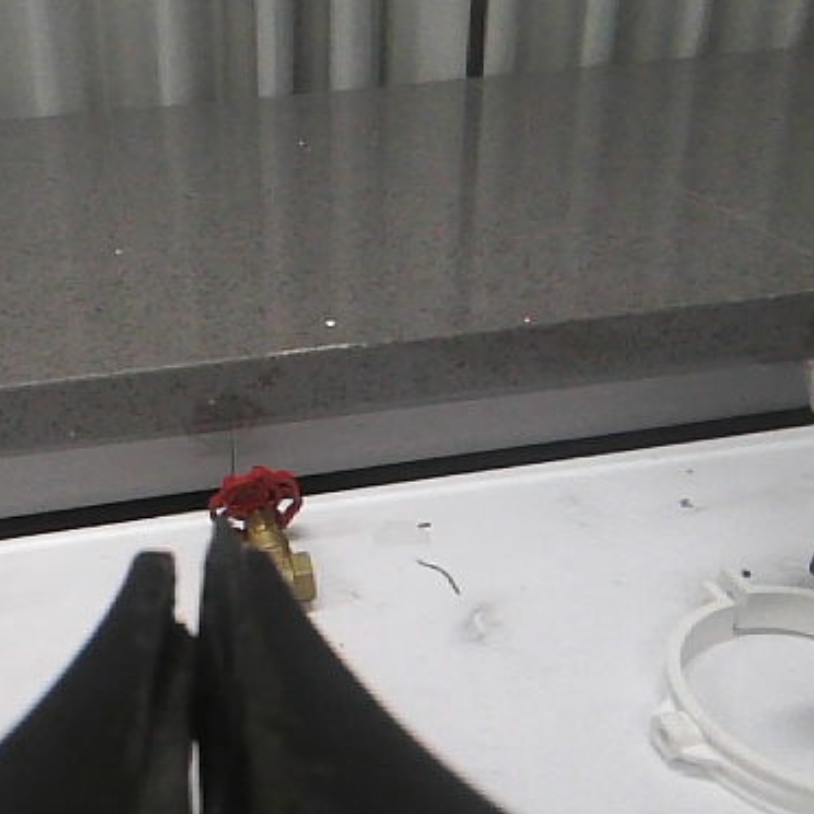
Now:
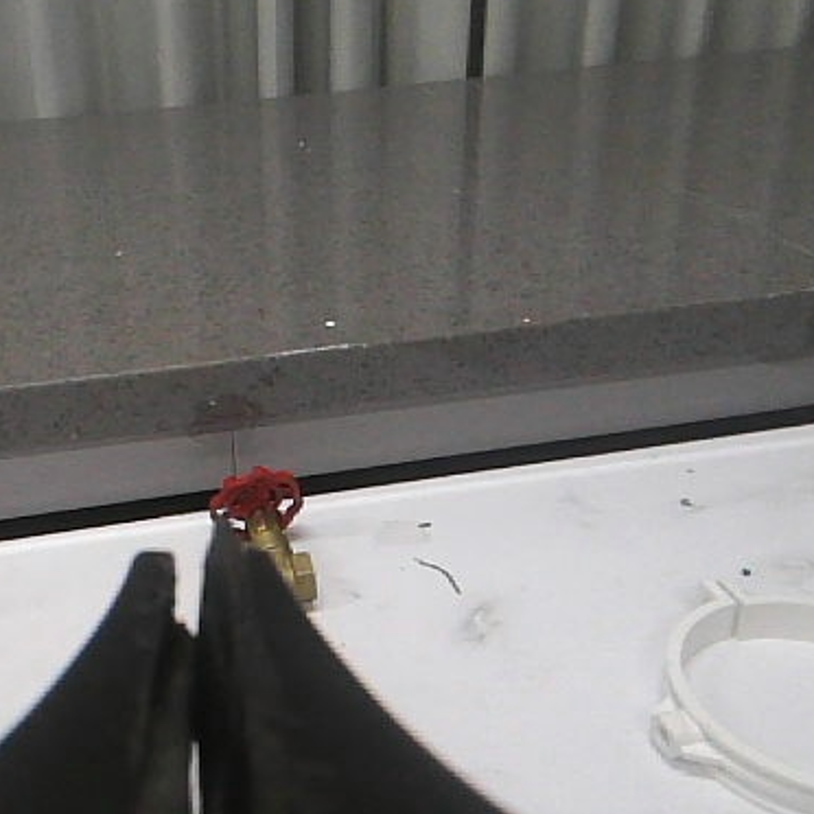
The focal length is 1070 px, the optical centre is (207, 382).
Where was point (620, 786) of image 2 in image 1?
[620, 787]
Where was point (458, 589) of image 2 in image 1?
[457, 590]
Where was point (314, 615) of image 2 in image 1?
[313, 615]
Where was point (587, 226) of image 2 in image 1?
[587, 226]
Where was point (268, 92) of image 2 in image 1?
[267, 91]
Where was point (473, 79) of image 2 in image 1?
[473, 79]
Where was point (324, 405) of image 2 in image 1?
[324, 405]
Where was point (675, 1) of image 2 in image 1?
[674, 1]
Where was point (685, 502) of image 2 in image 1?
[685, 502]
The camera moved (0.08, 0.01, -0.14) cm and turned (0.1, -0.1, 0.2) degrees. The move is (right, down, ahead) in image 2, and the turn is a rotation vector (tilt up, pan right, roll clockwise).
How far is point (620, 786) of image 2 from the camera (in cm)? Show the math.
Same point in image 1: (620, 787)
Lens distortion: small
With the camera's turn undone = (620, 787) rotated by (-0.1, 0.1, -0.2) degrees = (624, 788)
Parallax in x = 624 − 620 = 4 px, too small to triangulate
Depth by eye ≈ 43.2 cm
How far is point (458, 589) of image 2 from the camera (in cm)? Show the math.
Same point in image 1: (457, 590)
Lens distortion: small
With the camera's turn undone = (457, 590) rotated by (-0.1, 0.1, -0.2) degrees = (460, 591)
Parallax in x = 460 − 458 = 2 px, too small to triangulate
Depth by eye ≈ 54.8 cm
